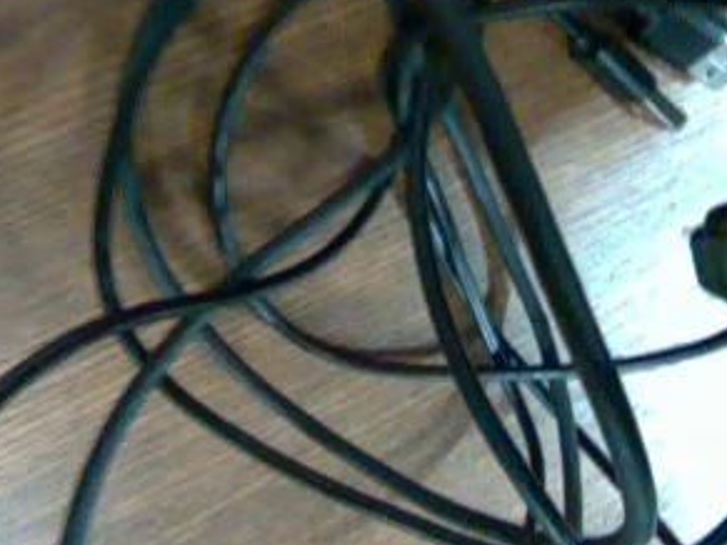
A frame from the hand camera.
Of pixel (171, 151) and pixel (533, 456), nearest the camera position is pixel (171, 151).
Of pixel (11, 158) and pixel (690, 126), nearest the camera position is pixel (11, 158).
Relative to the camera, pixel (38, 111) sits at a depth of 15.6 centimetres.
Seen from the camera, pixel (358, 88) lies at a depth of 17.1 centimetres.
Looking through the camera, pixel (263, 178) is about 17.2 centimetres away.
